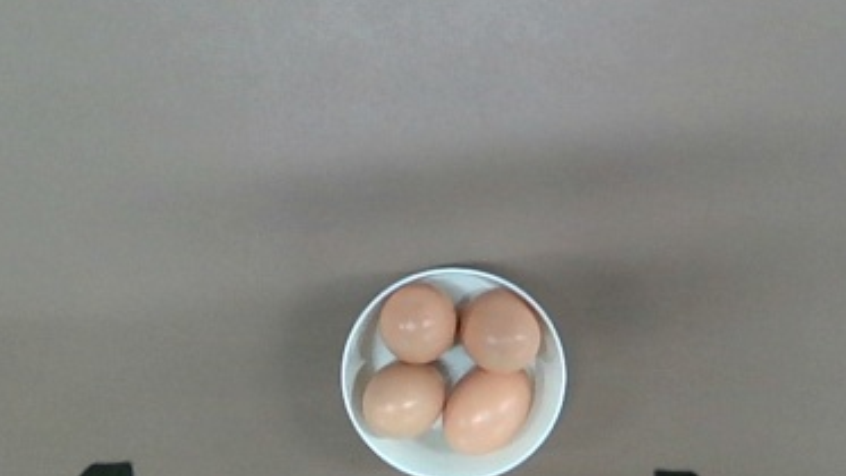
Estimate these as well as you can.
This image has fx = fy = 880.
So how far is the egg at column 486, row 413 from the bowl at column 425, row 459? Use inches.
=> That's roughly 1.9 in.
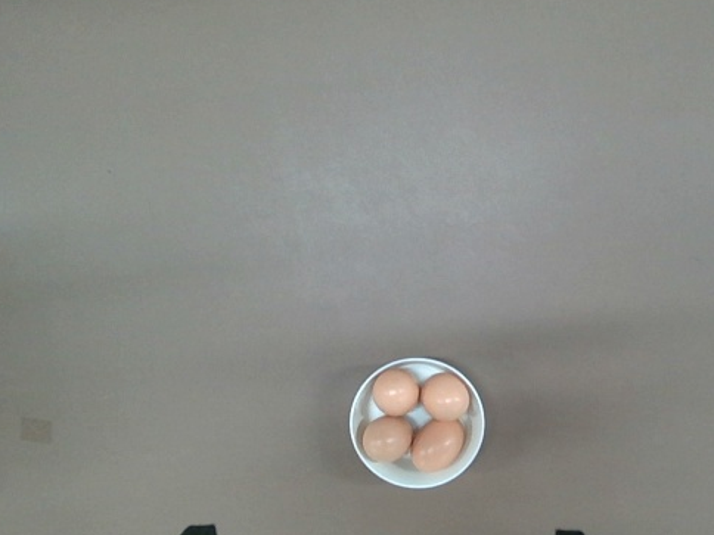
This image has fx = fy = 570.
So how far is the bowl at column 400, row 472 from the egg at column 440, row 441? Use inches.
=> That's roughly 2.1 in.
